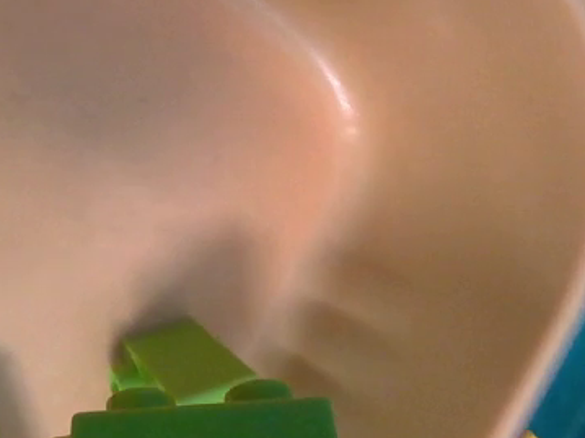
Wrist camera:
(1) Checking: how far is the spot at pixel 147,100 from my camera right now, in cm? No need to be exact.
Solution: Depth: 14 cm.
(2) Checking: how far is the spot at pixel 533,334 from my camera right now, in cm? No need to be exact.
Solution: Depth: 13 cm.
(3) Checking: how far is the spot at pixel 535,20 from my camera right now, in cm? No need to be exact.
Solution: Depth: 11 cm.
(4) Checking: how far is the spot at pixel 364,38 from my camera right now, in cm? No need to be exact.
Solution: Depth: 14 cm.
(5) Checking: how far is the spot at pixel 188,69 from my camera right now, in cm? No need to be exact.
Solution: Depth: 14 cm.
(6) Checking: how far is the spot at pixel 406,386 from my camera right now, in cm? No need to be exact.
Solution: Depth: 14 cm.
